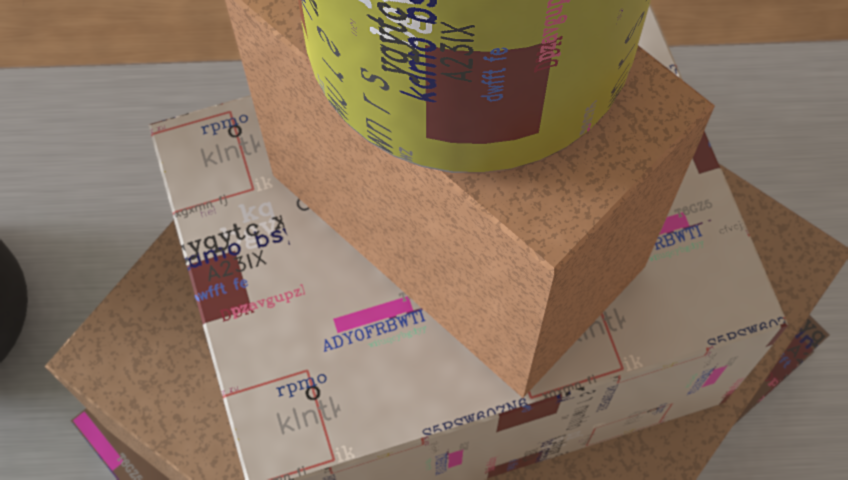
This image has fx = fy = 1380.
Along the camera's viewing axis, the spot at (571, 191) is 10.5 inches out.
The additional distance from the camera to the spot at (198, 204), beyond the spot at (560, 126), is 4.7 inches.
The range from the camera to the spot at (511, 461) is 16.4 inches.
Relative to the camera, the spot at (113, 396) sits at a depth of 17.3 inches.
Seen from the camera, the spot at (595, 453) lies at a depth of 17.1 inches.
